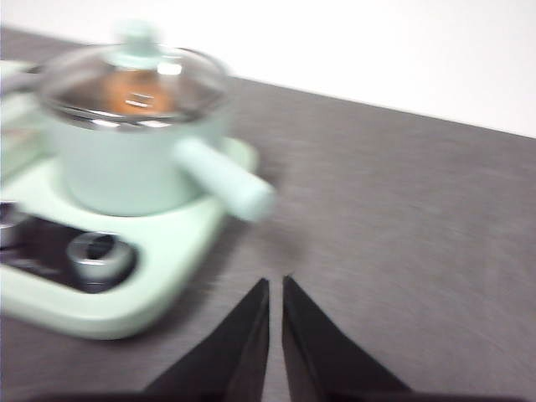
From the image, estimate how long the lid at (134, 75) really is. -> 5.9 inches
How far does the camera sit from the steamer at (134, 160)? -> 11.2 inches
